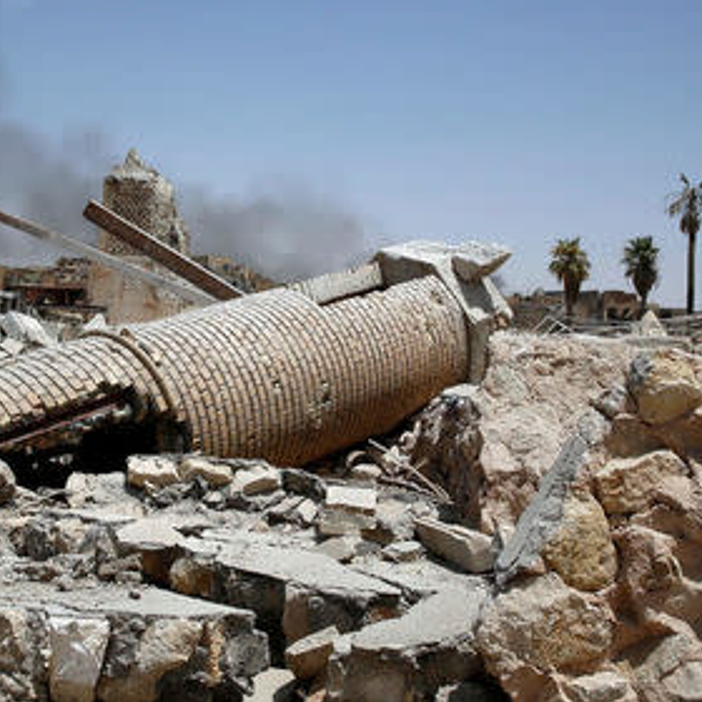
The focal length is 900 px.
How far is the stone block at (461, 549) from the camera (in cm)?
354.5
